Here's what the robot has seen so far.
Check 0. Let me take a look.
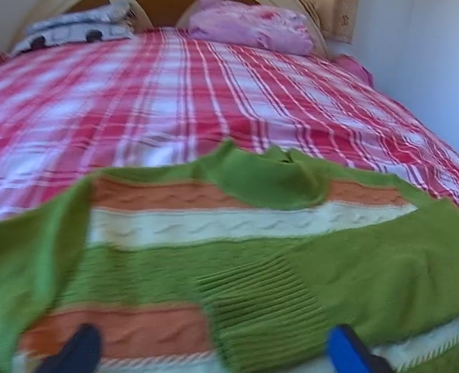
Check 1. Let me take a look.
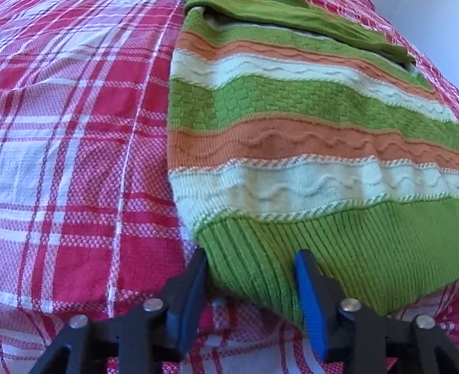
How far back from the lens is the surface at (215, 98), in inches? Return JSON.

{"answer_in": 7}

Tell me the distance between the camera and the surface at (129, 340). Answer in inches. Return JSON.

{"answer_in": 2}

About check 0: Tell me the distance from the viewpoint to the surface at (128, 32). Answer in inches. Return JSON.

{"answer_in": 47}

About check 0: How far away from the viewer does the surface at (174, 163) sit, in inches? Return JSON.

{"answer_in": 12}

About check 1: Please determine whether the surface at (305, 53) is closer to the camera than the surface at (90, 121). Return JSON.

{"answer": false}

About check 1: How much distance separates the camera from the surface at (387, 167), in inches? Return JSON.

{"answer_in": 7}

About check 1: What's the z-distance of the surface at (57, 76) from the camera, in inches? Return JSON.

{"answer_in": 6}

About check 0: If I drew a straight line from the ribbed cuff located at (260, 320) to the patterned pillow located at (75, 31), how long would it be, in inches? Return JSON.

{"answer_in": 57}

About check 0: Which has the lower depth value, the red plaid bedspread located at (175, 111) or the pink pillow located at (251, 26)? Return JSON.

{"answer": "red plaid bedspread"}

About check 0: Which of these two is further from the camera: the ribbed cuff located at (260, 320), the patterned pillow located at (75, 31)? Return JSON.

{"answer": "patterned pillow"}

